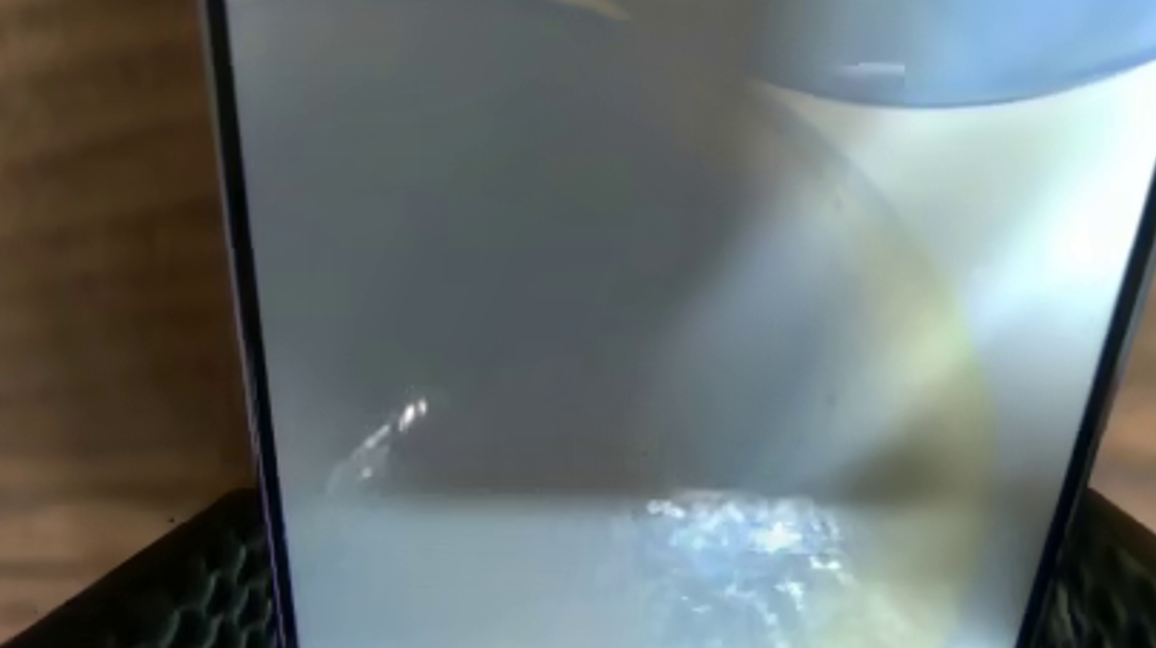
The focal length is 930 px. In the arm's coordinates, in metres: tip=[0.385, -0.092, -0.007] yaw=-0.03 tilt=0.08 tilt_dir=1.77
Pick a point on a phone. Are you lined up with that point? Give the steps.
Phone: pixel (717, 275)
Where the gripper would land: (624, 544)
Offset right in the image ≈ 0.008 m
Offset up in the image ≈ 0.036 m
Image right, in the arm's axes = (cos(yaw), sin(yaw)) = (cos(-0.03), sin(-0.03)) = (1.000, -0.030)
Image up, in the arm's axes = (-sin(yaw), cos(yaw)) = (0.030, 1.000)
Move = offset right · image right + offset up · image up = 0.008 · (1.000, -0.030) + 0.036 · (0.030, 1.000) = (0.009, 0.036) m
Goal = tip + move = (0.385, -0.092) + (0.009, 0.036) = (0.394, -0.056) m
Length of the move = √(0.009² + 0.036²) = 0.037 m
Lined up (within 0.02 m)? 0.037 ≥ 0.02, so no
